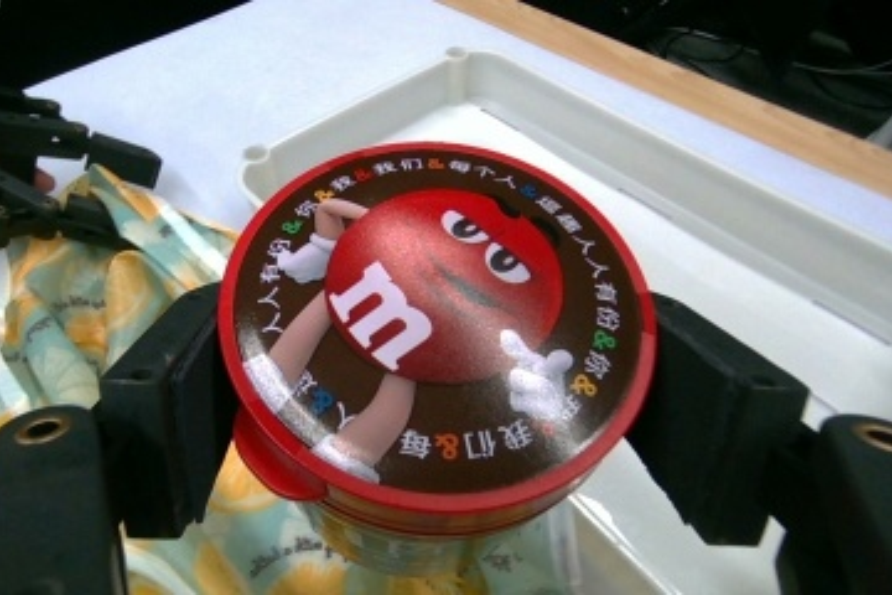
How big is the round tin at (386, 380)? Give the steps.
True size ≈ 7.0 cm
Edges: (281, 495), (566, 188)
Apparent size = √((566 - 281)² + (495 - 188)²) = 419 px
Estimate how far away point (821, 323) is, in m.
0.262
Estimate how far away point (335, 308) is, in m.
0.082
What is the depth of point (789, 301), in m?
0.271
